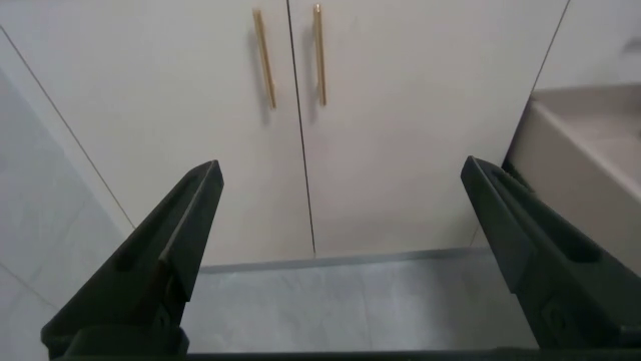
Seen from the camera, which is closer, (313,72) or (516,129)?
(313,72)

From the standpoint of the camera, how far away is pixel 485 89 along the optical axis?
557 millimetres

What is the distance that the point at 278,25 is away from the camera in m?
0.462

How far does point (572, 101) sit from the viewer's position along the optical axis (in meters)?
0.589

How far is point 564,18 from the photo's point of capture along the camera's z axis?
1.604ft

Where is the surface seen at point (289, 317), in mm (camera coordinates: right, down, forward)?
(-75, 339, 843)

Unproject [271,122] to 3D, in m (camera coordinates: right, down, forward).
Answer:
(-0.081, -0.107, 0.566)

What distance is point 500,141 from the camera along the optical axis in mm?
636

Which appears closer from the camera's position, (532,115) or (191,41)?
(191,41)

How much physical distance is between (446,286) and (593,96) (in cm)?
54.8

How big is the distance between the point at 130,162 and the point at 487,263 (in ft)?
3.037

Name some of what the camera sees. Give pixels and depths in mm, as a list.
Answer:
- cupboard doors (401, 120): 585 mm

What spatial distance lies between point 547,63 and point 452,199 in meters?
0.315

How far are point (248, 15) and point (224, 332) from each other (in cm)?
72.0

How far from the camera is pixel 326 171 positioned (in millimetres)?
651

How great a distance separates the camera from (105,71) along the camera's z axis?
0.484 meters

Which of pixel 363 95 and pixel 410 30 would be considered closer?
pixel 410 30

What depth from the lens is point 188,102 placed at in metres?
0.529
